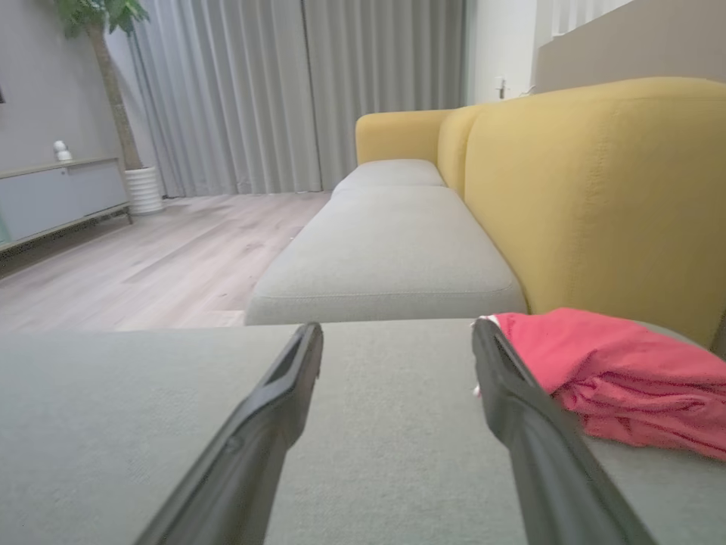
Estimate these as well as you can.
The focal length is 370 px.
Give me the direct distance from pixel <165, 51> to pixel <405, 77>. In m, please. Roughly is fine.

~2.2 meters

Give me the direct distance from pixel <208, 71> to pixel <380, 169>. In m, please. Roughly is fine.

~2.4 meters

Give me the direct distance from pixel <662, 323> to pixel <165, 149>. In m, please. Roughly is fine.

~4.4 meters

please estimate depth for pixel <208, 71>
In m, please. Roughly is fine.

~3.7 meters

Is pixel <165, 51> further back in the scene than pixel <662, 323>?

yes

